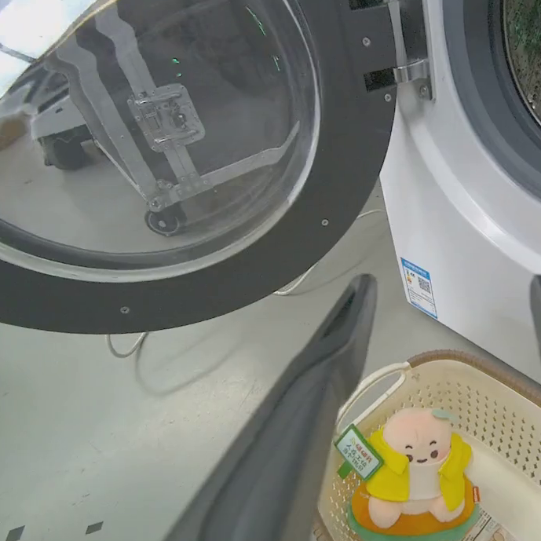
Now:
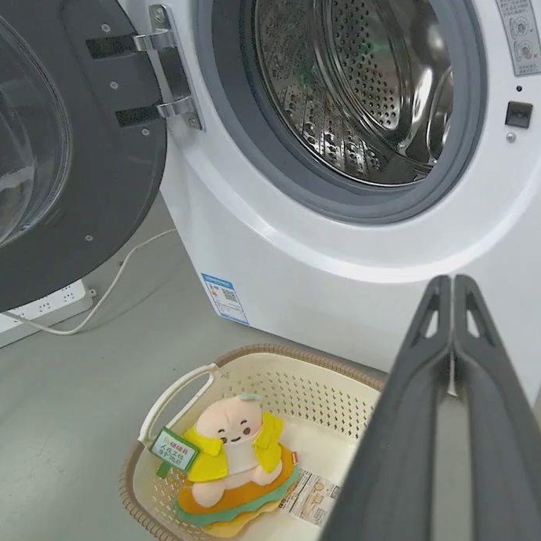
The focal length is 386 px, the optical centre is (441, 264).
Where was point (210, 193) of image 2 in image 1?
[428, 174]
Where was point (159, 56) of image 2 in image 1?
[399, 10]
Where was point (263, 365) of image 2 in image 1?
[455, 374]
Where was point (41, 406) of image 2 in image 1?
[251, 358]
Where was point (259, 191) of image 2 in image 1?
[482, 176]
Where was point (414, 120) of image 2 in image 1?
out of view
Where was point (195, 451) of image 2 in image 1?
[378, 462]
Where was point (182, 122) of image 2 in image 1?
[412, 91]
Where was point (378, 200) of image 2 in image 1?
out of view
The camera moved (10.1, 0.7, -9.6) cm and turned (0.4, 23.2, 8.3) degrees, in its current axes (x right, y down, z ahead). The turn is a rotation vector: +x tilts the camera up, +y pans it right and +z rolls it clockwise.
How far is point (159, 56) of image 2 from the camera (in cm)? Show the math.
In image 1: (399, 10)
Lens distortion: too large to triangulate
Estimated depth ≈ 42.5 cm
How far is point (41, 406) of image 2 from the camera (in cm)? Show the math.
In image 1: (251, 358)
Lens distortion: too large to triangulate
Estimated depth ≈ 61.1 cm
